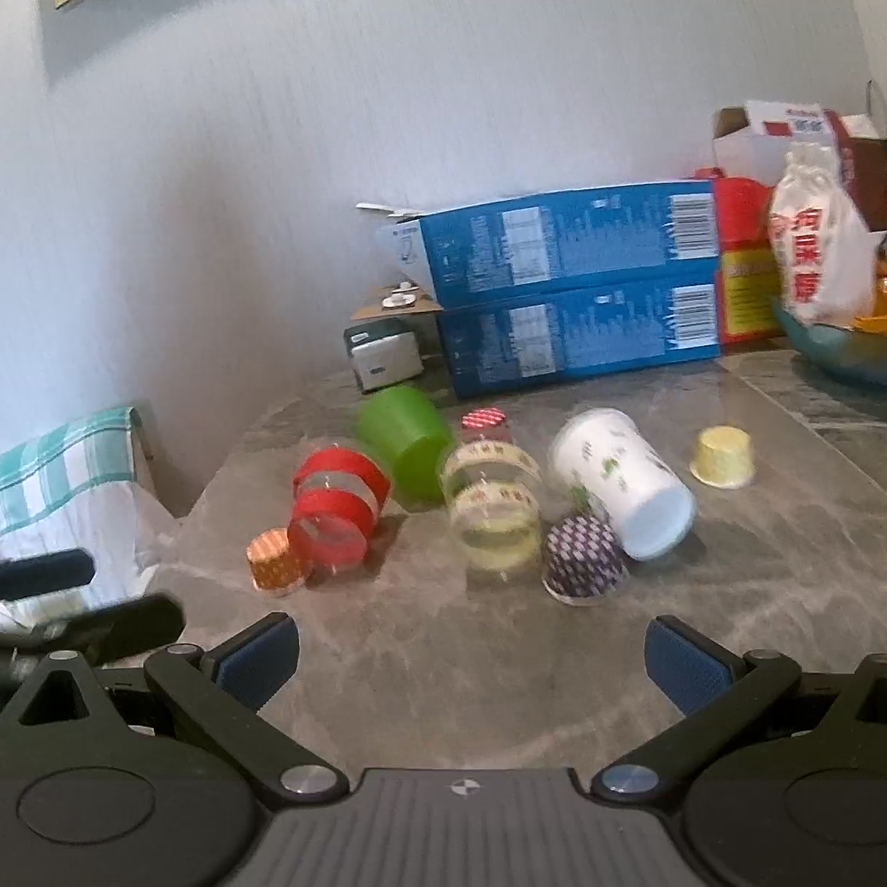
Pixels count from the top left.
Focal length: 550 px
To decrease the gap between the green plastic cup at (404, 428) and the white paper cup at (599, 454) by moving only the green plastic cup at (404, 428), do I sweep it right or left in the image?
right
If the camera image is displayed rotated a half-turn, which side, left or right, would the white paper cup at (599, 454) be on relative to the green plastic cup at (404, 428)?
left
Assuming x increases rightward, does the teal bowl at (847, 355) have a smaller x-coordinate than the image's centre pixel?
no
